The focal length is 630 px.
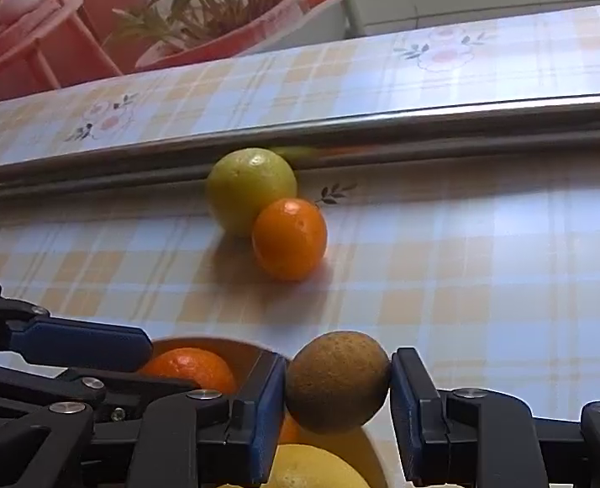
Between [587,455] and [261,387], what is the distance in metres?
0.060

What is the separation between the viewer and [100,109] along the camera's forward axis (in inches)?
19.96

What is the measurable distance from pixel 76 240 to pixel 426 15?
47.44 inches

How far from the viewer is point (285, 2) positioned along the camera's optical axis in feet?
3.665

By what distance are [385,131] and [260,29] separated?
2.874 feet

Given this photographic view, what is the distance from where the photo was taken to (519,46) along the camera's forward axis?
37.8 centimetres

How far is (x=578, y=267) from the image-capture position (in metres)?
0.250

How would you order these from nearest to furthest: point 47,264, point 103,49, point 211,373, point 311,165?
1. point 211,373
2. point 311,165
3. point 47,264
4. point 103,49

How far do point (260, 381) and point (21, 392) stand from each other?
8.0cm

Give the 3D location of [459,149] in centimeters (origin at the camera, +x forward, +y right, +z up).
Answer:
(30.9, 8.0, 4.8)

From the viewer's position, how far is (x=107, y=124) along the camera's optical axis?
1.584ft

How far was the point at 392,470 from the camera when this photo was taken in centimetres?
22.0

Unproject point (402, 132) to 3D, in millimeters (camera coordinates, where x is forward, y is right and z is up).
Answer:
(316, 52, 57)

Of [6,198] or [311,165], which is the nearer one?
[311,165]

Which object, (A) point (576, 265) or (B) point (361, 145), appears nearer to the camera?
(A) point (576, 265)

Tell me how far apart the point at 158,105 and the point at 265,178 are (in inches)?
8.03

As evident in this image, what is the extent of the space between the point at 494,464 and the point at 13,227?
16.45 inches

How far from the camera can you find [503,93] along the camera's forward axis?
349 mm

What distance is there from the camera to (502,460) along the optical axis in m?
0.076

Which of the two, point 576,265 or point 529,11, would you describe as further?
point 529,11

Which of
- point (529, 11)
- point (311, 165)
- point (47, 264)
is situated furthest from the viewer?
point (529, 11)

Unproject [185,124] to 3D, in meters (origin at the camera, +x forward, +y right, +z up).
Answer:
(0.440, -0.083, 0.085)

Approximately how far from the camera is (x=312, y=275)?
0.983 feet
